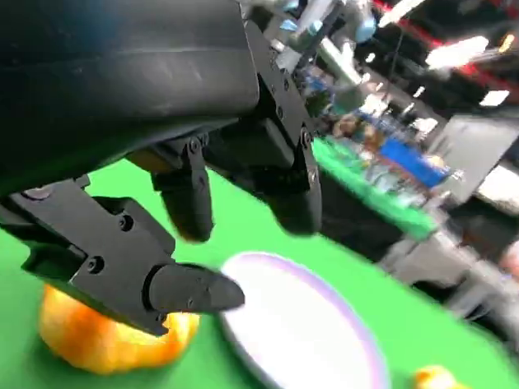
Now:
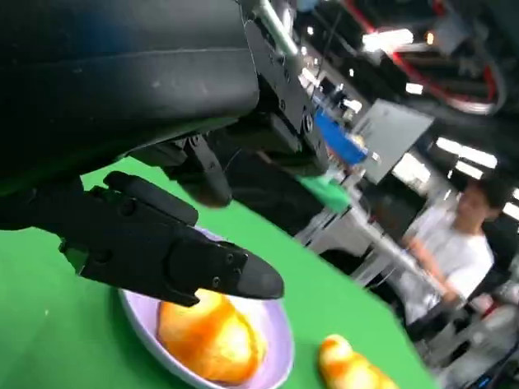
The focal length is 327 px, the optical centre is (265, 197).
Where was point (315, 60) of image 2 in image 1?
[379, 85]
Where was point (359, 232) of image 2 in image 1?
[447, 258]
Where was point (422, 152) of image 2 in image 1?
[515, 164]
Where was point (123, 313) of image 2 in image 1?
[223, 336]
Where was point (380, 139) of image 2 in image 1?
[461, 156]
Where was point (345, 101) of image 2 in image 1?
[417, 121]
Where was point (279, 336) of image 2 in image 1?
[371, 364]
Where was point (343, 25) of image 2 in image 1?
[405, 46]
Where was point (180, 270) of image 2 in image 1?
moved
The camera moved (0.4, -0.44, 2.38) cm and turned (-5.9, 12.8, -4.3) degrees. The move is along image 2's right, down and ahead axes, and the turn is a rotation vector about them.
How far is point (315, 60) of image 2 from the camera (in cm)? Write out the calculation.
Match in image 1: (379, 85)
Lens distortion: small
Corrected for the turn = (379, 85) rotated by (5.9, -12.8, 4.3) degrees = (314, 59)
Disparity in x = 314 - 315 = -1 px, too small to triangulate
Estimated depth ≈ 523.7 cm
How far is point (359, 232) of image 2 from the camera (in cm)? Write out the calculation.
Match in image 1: (447, 258)
Lens distortion: small
Corrected for the turn = (447, 258) rotated by (5.9, -12.8, 4.3) degrees = (356, 229)
Disparity in x = 356 - 359 = -3 px, too small to triangulate
Estimated depth ≈ 124.8 cm
